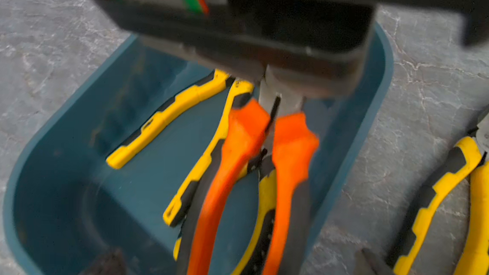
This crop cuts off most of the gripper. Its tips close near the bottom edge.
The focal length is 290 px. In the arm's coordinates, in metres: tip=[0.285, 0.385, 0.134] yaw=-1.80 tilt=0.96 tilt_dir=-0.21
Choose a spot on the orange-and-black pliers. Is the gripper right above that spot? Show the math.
Orange-and-black pliers: at (287, 194)
Going straight down, the gripper lands at: (240, 270)
Error right in the image: about 0.020 m
Error up in the image: about 0.024 m
Image right, in the arm's axes = (cos(yaw), sin(yaw)) = (cos(-1.80), sin(-1.80)) = (-0.227, -0.974)
Image up, in the arm's axes = (-sin(yaw), cos(yaw)) = (0.974, -0.227)
Move = error right * image right + error up * image up = 0.020 * (-0.227, -0.974) + 0.024 * (0.974, -0.227) = (0.019, -0.025) m
New position = tip + move = (0.285, 0.385) + (0.019, -0.025) = (0.304, 0.360) m
Distance to move = sqrt(0.019^2 + (-0.025)^2) = 0.031 m
Lined up (within 0.02 m)? 0.031 >= 0.02, so no
